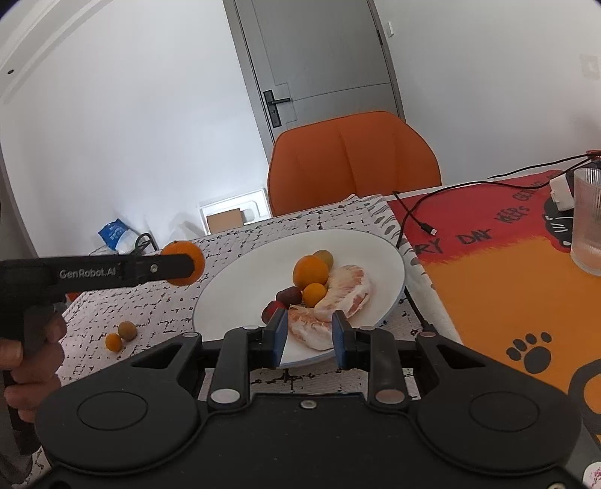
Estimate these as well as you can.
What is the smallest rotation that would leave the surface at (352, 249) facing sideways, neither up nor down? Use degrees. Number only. 54
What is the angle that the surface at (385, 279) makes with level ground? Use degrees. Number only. 38
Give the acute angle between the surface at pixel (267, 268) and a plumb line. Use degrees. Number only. 53
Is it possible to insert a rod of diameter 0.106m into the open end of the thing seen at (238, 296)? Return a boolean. True
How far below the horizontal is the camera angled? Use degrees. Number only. 26
